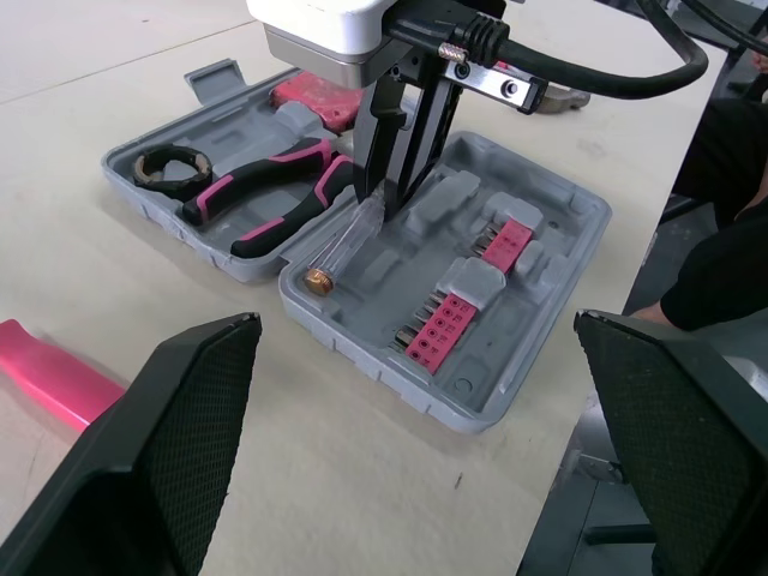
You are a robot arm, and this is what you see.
In the picture, is moving to the black tape roll from the centre a move away from or towards the left edge?
towards

Scanning upward from the bottom edge of the image, which of the black tape roll or the pink bit strip do you hit first?
the pink bit strip

If a robot told to pick up whichever of the black tape roll or the pink bit strip is on the left grabbed the wrong one, which did it grab?
the pink bit strip

Working up from the photo's lower edge, would the pink bit strip be met later than the black tape roll?
no

